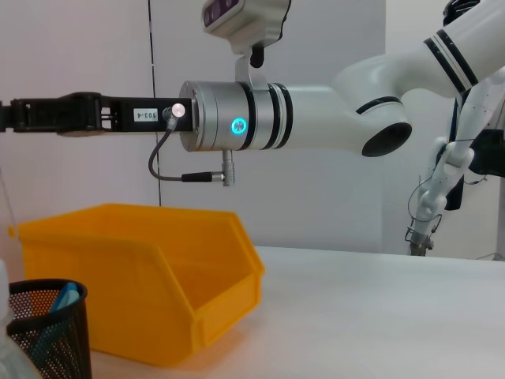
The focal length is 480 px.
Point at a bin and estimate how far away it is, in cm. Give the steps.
Pixel: (158, 276)
Opposite edges: (25, 277), (261, 294)
Size in pixels = sqrt((261 - 25)^2 + (294 - 277)^2) = 237 px
Real size ≈ 22.7 cm
Distance = focal length * real size / size in pixels = 480 * 22.7 / 237 = 46.0 cm
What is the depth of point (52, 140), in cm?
62.2
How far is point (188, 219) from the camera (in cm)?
53.8
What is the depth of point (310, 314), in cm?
53.7
